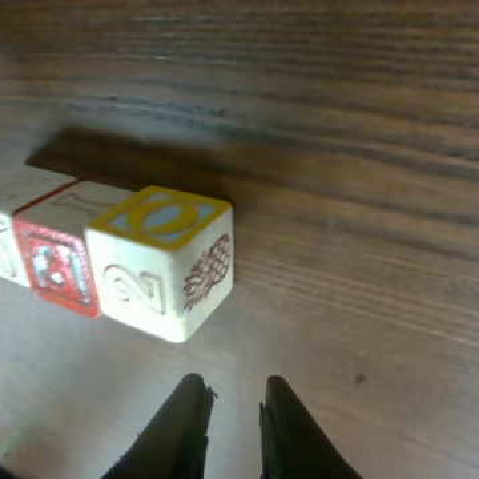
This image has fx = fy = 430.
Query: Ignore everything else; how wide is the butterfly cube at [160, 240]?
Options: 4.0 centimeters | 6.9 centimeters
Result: 4.0 centimeters
